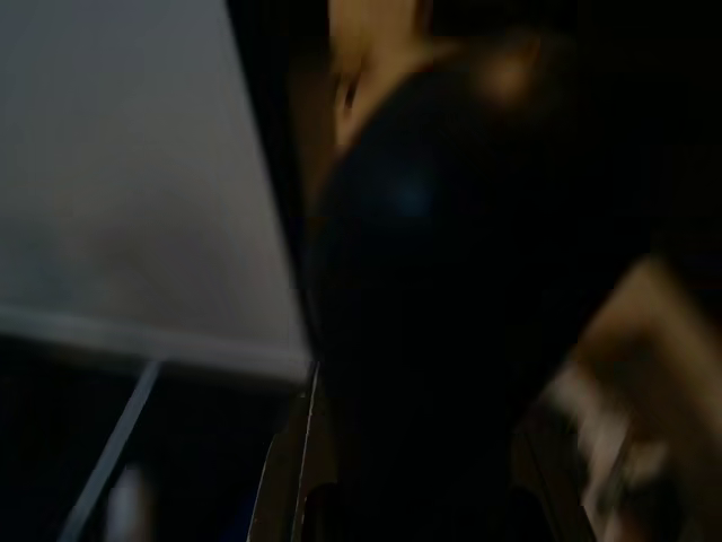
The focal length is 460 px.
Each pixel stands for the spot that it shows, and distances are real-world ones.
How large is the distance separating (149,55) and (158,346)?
2.071 feet

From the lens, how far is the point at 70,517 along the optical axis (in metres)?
0.778

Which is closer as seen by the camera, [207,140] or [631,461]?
[207,140]

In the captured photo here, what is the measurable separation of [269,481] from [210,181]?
1.494 feet

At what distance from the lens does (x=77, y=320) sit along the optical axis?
0.843m

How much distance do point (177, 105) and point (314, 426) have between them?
406 millimetres

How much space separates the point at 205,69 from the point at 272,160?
0.103m

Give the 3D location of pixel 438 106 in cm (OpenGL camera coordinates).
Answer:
(1.3, 2.6, -7.5)

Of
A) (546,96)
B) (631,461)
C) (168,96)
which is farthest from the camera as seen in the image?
(631,461)

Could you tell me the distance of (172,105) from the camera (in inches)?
16.30

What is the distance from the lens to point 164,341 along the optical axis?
0.857 meters

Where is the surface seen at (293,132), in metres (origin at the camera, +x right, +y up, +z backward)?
(-0.063, 0.124, -0.428)

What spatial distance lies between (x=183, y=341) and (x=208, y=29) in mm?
632

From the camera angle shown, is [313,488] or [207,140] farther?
[207,140]

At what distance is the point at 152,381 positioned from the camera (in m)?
0.928

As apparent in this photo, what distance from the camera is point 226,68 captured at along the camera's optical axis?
14.74 inches

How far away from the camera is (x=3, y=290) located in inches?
31.17

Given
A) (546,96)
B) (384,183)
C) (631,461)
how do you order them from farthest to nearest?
1. (631,461)
2. (546,96)
3. (384,183)

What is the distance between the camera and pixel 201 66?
0.376 m

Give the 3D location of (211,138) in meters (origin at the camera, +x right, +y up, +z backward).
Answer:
(-0.145, 0.123, -0.440)

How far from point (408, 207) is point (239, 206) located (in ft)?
1.542

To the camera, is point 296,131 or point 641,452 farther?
point 641,452

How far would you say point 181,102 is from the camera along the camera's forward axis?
0.410 metres
